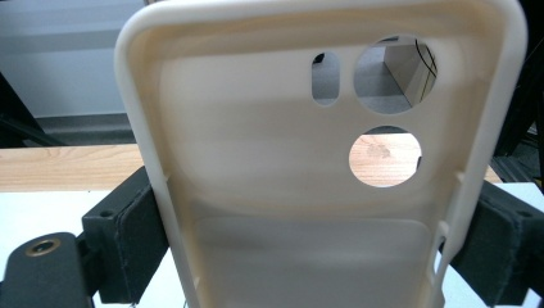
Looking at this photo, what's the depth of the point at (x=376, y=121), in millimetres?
67 millimetres.
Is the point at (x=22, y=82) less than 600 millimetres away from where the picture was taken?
No.
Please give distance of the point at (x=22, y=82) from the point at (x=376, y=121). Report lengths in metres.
1.86 metres.
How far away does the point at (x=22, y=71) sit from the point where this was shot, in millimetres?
1340 millimetres.
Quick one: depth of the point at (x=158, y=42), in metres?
0.06 metres.
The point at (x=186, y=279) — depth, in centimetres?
9 centimetres.
